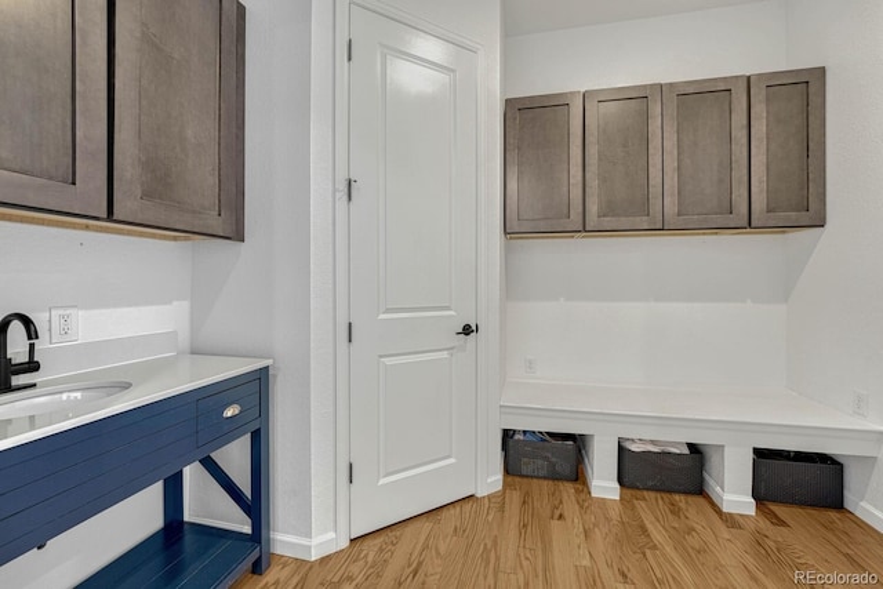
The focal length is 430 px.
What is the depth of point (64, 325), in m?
1.469
